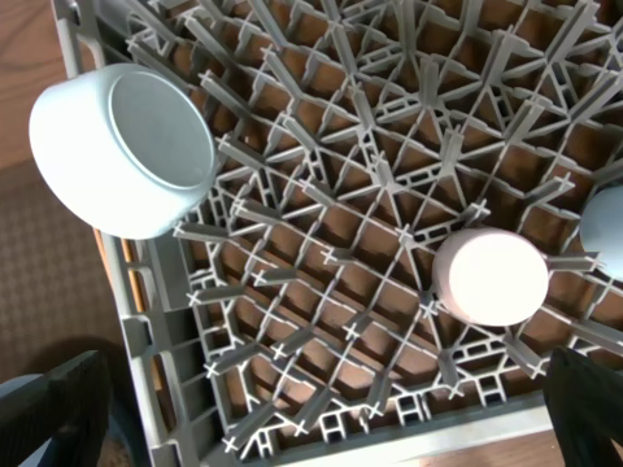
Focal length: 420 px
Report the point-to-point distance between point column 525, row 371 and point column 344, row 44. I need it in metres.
0.290 meters
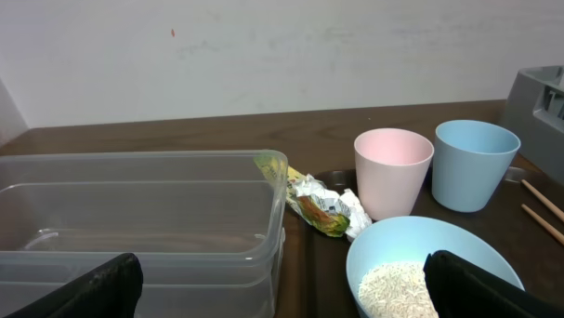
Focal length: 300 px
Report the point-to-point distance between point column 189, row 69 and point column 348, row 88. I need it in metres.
0.309 meters
